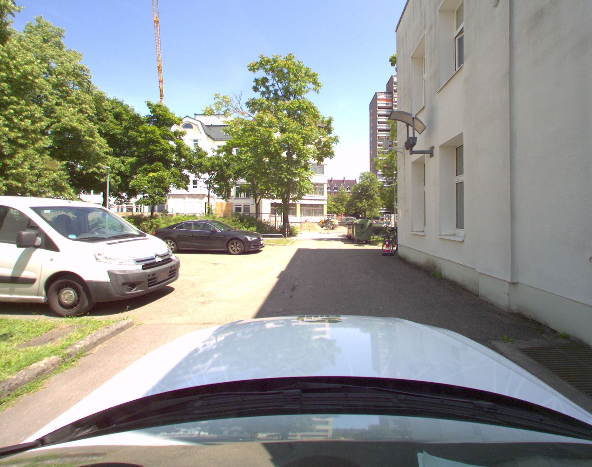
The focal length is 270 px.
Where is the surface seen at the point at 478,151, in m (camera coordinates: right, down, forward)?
(3.35, -1.48, 4.59)

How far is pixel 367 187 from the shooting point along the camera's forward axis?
61.7 meters

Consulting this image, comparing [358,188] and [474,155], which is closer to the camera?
[474,155]

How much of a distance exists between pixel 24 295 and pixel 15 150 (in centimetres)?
972

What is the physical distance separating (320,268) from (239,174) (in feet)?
51.7

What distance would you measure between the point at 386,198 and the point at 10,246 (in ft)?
81.1

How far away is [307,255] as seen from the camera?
1058 centimetres

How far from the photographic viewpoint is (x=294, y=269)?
25.9 feet

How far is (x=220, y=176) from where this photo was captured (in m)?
22.1

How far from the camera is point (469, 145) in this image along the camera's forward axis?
16.5ft

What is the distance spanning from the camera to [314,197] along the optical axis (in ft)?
171

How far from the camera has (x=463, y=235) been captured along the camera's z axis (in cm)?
535

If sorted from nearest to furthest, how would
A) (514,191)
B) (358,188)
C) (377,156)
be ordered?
1. (514,191)
2. (377,156)
3. (358,188)

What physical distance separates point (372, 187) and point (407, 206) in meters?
54.0

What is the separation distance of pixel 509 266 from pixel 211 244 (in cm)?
967

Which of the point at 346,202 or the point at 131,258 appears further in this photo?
the point at 346,202

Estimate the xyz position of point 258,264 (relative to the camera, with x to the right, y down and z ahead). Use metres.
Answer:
(-1.16, 0.95, 8.86)

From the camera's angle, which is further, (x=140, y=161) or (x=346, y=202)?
(x=346, y=202)

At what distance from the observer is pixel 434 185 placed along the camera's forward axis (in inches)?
263

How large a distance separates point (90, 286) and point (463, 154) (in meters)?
7.10

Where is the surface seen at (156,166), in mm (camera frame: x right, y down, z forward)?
(-9867, -4759, 19651)

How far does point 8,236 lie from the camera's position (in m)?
4.85

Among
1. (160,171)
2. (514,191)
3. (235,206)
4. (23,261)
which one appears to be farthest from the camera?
(235,206)
